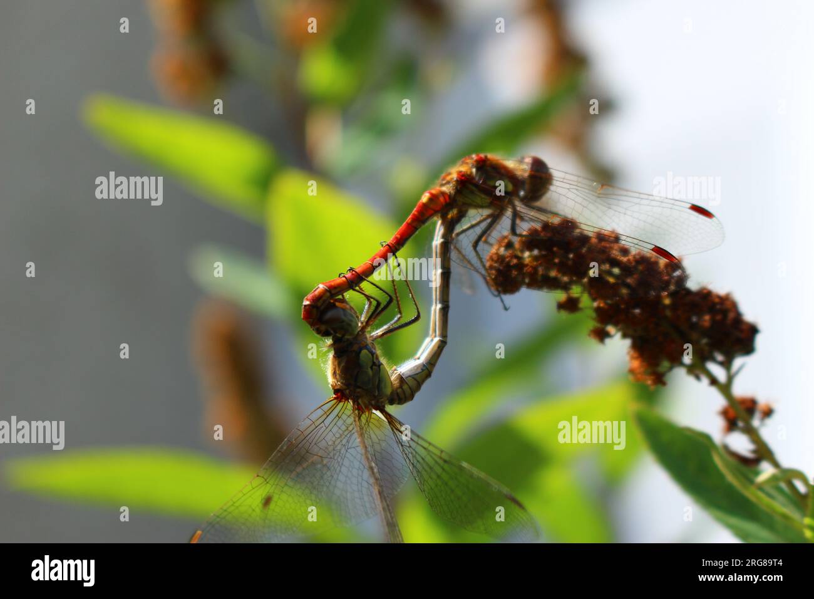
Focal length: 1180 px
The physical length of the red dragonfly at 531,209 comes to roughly 5.1 cm.
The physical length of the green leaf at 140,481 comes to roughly 6.0 cm.
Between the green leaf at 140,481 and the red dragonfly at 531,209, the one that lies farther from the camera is the green leaf.
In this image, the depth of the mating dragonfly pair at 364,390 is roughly 15.5 cm.
